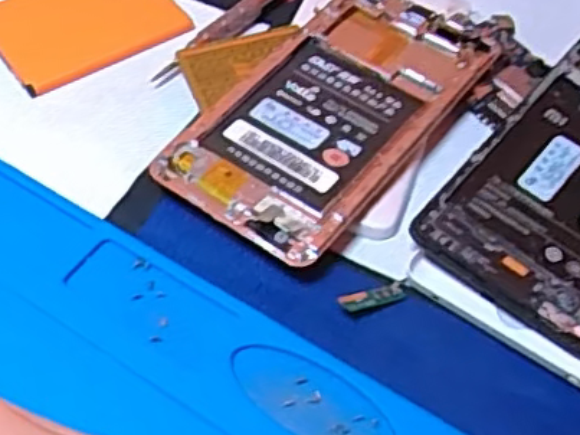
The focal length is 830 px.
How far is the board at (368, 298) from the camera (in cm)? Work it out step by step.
Edges: (340, 308), (407, 290)
Actual size ≈ 2.3 cm
Size in pixels = √((407 - 340)² + (308 - 290)²) = 69 px
Depth = focal length × actual size / size in pixels = 830 × 2.3 / 69 = 27.7 cm
